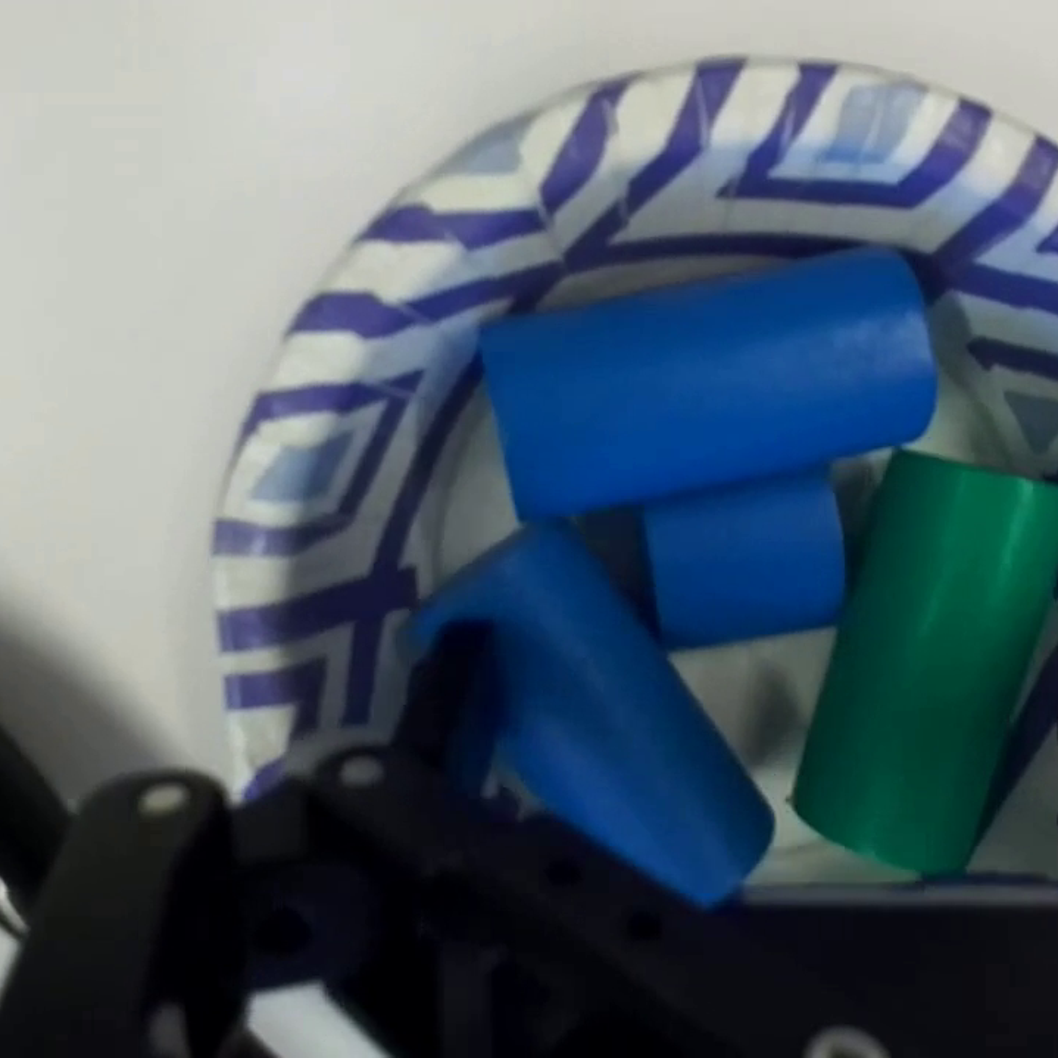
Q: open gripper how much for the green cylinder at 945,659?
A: Approx. 0.029 meters
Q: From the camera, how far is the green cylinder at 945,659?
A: Approx. 0.160 meters
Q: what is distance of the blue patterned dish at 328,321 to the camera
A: Approx. 0.142 meters
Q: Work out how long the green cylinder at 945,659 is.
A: Approx. 0.061 meters
